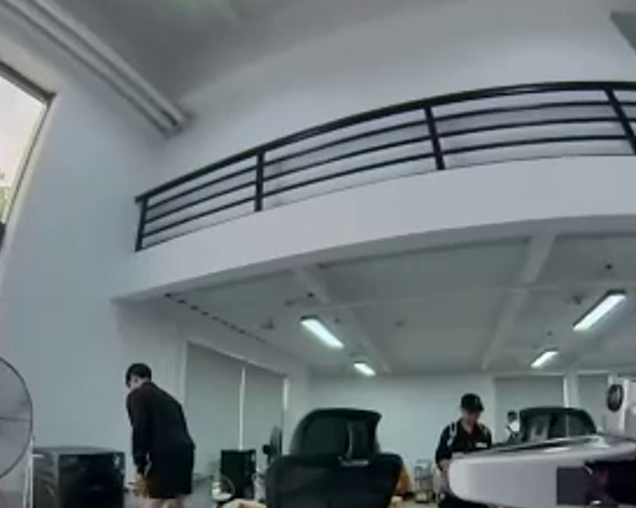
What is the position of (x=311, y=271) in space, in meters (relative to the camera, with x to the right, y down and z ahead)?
(-0.061, 0.154, 3.271)

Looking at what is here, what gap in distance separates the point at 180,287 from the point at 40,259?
4.482ft

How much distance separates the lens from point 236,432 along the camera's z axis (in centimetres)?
515.4

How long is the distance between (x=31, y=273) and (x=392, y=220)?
10.111 feet

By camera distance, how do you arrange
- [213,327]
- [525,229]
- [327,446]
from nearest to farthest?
[327,446], [525,229], [213,327]

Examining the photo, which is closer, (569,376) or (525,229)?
(525,229)

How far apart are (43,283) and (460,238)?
350.5cm

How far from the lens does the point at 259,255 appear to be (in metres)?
2.950

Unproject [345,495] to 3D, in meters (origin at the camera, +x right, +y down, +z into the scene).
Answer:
(0.111, 0.743, 0.932)

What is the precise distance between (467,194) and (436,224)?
1.026ft

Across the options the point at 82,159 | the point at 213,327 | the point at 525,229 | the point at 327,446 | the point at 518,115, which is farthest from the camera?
the point at 213,327

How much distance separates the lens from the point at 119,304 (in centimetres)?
350.2

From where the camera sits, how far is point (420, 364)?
5707 millimetres

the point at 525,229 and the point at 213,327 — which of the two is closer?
the point at 525,229

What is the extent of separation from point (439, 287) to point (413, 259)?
2.407 ft

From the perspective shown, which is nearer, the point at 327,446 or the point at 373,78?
the point at 327,446

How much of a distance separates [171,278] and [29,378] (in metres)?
1.608

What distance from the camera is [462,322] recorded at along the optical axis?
4.863m

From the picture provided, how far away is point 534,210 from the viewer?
231.6 cm

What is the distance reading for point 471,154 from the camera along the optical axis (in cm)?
290.4

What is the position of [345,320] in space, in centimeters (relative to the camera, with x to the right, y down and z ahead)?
(38.8, 87.5, 474.8)

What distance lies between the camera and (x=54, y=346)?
8.636 feet

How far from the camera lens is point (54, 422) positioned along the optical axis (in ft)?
7.712
